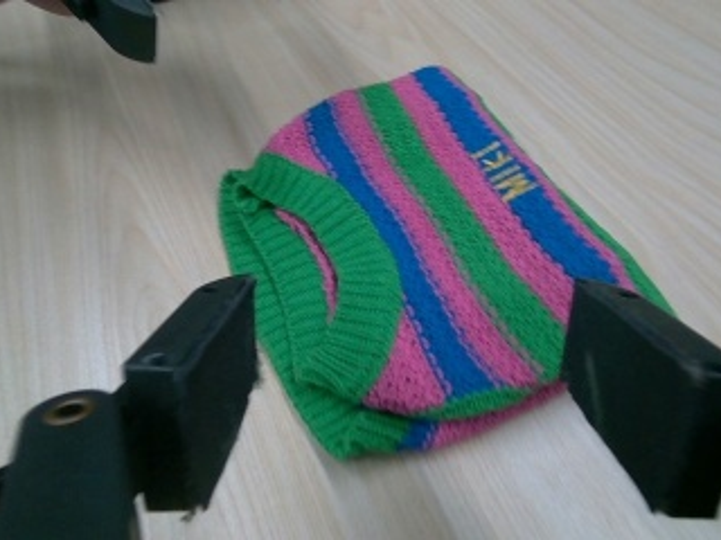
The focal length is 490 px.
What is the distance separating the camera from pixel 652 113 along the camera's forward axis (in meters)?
0.250

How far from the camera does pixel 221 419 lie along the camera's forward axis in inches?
3.12

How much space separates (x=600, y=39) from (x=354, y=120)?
0.172 m

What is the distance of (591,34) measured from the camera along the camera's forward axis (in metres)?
0.294

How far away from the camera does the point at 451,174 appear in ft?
0.685

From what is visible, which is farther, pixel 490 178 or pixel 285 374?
pixel 490 178

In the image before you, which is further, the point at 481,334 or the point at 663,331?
the point at 481,334

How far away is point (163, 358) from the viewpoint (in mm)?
68

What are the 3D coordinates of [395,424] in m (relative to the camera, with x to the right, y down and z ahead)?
(0.012, 0.051, 0.161)

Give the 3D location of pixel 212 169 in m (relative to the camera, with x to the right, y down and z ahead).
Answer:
(-0.075, -0.051, 0.249)

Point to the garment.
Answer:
[438, 237]

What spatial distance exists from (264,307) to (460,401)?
0.086 m

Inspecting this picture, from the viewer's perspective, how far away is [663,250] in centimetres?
20.3

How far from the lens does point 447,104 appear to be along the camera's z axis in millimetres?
230

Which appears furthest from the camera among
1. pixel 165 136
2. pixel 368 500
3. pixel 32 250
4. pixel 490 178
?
pixel 165 136

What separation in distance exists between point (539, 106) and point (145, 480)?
25.7cm

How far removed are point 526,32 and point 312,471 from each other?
27.9cm

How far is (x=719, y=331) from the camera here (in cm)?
18.1
